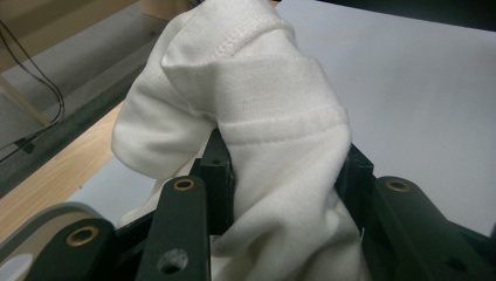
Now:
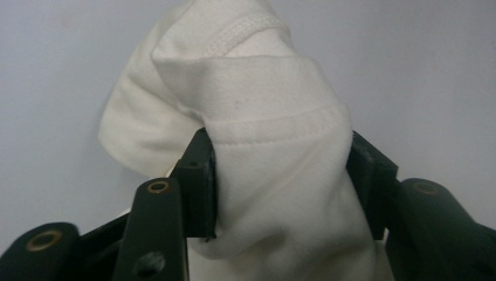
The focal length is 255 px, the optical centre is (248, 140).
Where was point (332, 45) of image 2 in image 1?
[364, 101]
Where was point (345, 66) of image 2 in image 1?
[371, 110]
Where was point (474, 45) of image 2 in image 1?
[441, 105]
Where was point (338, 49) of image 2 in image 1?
[367, 103]
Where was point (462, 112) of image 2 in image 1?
[435, 133]
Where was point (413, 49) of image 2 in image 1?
[407, 105]
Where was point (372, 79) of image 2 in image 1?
[385, 116]
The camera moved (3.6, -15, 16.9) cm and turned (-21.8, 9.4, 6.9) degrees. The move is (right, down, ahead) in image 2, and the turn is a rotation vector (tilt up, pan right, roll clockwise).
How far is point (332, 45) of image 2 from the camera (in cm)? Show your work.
Match in image 1: (364, 101)
Lens distortion: small
Without the rotation = (364, 101) rotated by (21.8, -9.4, -6.9) degrees = (318, -17)
Disparity in y = -17 − 45 = -62 px
Pixels from centre = -17 − 140 = -157 px
Depth = (focal length × move down − pixels from centre × move ahead) / disparity = (255 × (-15) − (-157) × 16.9) / (-62) = (-3825 − (-2653.3)) / (-62) = -1171.7 / (-62) = 18.9 cm
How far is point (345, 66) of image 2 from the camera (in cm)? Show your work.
Match in image 1: (371, 110)
Lens distortion: small
Without the rotation = (371, 110) rotated by (21.8, -9.4, -6.9) degrees = (324, -7)
Disparity in y = -7 − 66 = -73 px
Pixels from centre = -7 − 140 = -147 px
Depth = (focal length × move down − pixels from centre × move ahead) / disparity = (255 × (-15) − (-147) × 16.9) / (-73) = (-3825 − (-2484.3)) / (-73) = -1340.7 / (-73) = 18.4 cm
